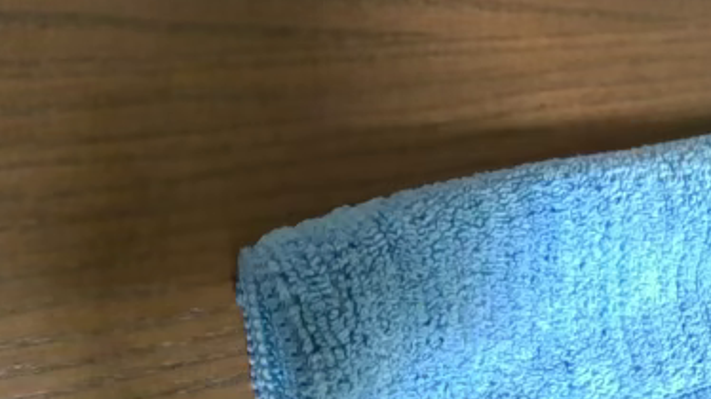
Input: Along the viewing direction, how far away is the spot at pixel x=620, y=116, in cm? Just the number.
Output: 19
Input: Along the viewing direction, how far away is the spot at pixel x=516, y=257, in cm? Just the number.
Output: 15
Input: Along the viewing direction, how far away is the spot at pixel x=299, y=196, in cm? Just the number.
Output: 16
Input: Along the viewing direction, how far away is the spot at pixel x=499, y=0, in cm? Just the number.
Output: 18
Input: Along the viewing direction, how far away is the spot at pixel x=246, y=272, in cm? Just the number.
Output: 13
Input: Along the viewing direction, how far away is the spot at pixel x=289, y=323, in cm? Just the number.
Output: 13
